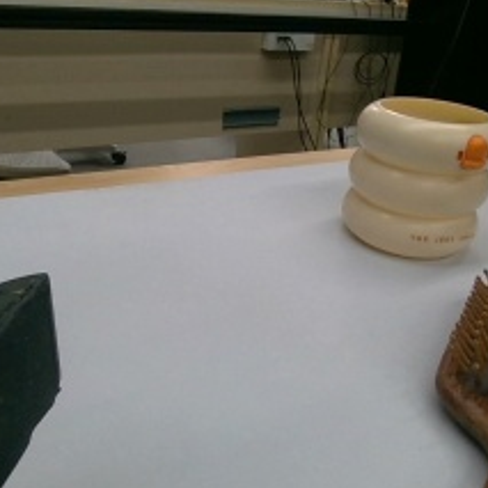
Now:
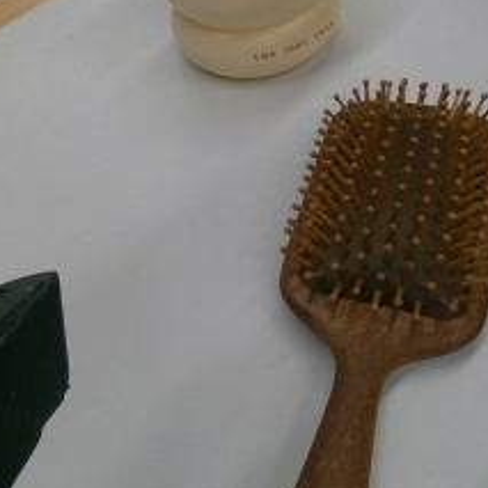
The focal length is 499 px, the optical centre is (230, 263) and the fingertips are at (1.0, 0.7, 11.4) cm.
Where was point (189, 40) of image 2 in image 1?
[354, 214]
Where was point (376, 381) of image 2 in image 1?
out of view
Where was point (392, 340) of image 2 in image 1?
out of view
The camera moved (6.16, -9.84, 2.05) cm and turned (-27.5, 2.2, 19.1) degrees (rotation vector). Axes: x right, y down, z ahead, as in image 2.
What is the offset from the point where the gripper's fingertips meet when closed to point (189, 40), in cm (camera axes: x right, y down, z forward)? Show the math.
Match in image 1: (354, 214)
Lens distortion: small
With the camera's turn undone = (354, 214) rotated by (27.5, -2.2, -19.1) degrees = (285, -102)
Disparity in y = -102 - 40 = -142 px
Pixels from centre = -102 - 263 = -365 px
Depth = (focal length × move down - pixels from centre × move ahead) / disparity = (499 × (-9.84) - (-365) × 2.05) / (-142) = (-4910.16 - (-748.25)) / (-142) = -4161.91 / (-142) = 29.3 cm
Right of the camera = (x - centre x) × depth / focal length = (189 - 230) × 29.3 / 499 = -2.4 cm
Down from the camera = (y - centre y) × depth / focal length = (40 - 263) × 29.3 / 499 = -13.1 cm
Offset = (right, down, depth) - fingertips = (-2.4, -13.1, 29.3) - (1.0, 0.7, 11.4) = (-3.4, -13.8, 17.9) cm
Between the fingers? no
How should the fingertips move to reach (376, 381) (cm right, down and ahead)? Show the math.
Match in image 1: out of view, so can't triangulate
Estimated depth ≈ 18.1 cm
Right of the camera = (x - centre x) × depth / focal length = (376 - 230) × 18.1 / 499 = 5.3 cm
Down from the camera = (y - centre y) × depth / focal length = (381 - 263) × 18.1 / 499 = 4.3 cm
Offset = (right, down, depth) - fingertips = (5.3, 4.3, 18.1) - (1.0, 0.7, 11.4) = (4.3, 3.6, 6.7) cm
Between the fingers? no
